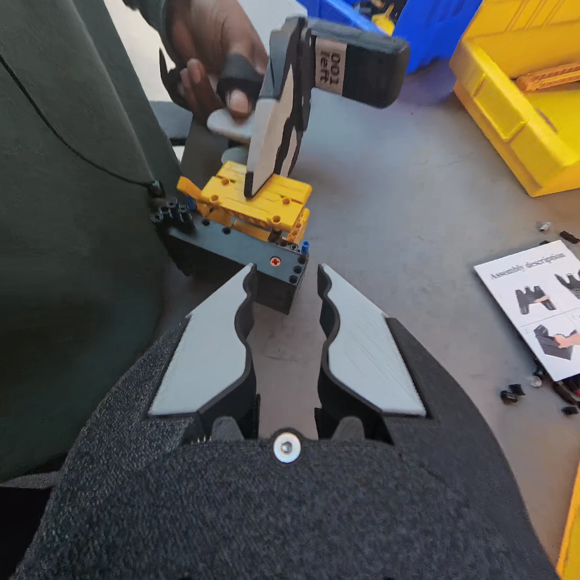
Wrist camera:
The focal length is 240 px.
Q1. Looking at this photo, what's the depth of the blue pin located at (305,246)?
1: 16.9 cm 2: 35.9 cm
A1. 1

Q2. Looking at this photo, what's the depth of the blue bin located at (433,28)?
1: 3.7 cm 2: 7.4 cm 3: 14.7 cm 4: 29.2 cm
A2. 4

Q3. From this vantage point, how far off is the grey table located at (392,188)?
1: 26.9 cm 2: 43.1 cm 3: 69.0 cm
A3. 1

Q4. Can you tell how far the point at (30,221) is from the camera?
1: 17.1 cm 2: 11.0 cm 3: 7.1 cm
A4. 2

Q5. Measure the yellow bin located at (518,125) to the blue bin located at (433,28), straight line.
1: 10.4 cm 2: 17.1 cm 3: 27.9 cm 4: 45.5 cm
A5. 2

Q6. Camera-to-yellow bin located at (518,125) range?
1: 43.9 cm 2: 81.4 cm 3: 23.7 cm 4: 12.8 cm
A6. 3

Q7. From the camera, how far is the printed sheet located at (533,307)?
1: 21.1 cm 2: 45.1 cm 3: 96.3 cm
A7. 1

